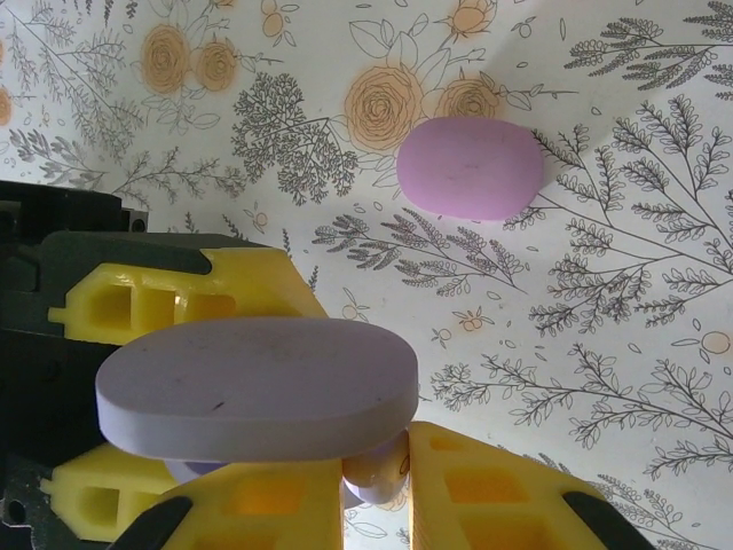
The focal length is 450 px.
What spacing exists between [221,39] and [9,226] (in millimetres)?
178

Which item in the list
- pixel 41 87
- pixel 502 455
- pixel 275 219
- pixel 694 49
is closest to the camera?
pixel 502 455

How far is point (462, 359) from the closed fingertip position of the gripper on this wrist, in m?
0.131

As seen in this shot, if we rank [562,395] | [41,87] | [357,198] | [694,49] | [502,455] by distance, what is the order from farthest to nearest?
[41,87] → [357,198] → [562,395] → [694,49] → [502,455]

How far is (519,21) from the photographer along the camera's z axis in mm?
185

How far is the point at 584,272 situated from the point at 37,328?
190 mm

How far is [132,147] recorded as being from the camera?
0.288 meters

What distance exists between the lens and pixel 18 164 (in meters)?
0.341

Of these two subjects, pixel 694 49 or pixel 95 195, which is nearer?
pixel 95 195

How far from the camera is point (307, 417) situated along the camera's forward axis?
6.7cm

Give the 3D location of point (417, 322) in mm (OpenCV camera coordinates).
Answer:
(24, 24, 224)

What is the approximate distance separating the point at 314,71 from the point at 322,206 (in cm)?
6.9

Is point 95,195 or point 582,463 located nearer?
point 95,195

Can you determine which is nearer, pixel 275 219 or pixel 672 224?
pixel 672 224

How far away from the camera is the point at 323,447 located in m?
0.068

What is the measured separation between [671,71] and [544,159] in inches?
2.10

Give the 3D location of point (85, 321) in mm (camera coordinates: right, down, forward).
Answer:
(-66, 11, 103)

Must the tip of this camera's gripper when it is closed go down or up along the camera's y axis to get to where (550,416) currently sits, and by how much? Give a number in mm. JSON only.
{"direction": "down", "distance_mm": 29}

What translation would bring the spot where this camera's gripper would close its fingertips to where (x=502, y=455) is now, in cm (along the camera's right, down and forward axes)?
(2.1, -0.6, -1.9)

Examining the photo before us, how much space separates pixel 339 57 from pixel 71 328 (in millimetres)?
176

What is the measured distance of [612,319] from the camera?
18.7 centimetres

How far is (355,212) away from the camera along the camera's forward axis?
0.229 meters

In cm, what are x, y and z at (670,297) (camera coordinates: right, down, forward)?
(12.0, 0.9, 17.7)

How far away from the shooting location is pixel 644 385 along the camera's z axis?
0.185 metres

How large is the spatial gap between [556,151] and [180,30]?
0.222 m

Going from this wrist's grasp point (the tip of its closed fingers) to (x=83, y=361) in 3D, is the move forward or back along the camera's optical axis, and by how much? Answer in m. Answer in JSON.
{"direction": "forward", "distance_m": 0.040}

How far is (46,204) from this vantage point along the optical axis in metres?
0.125
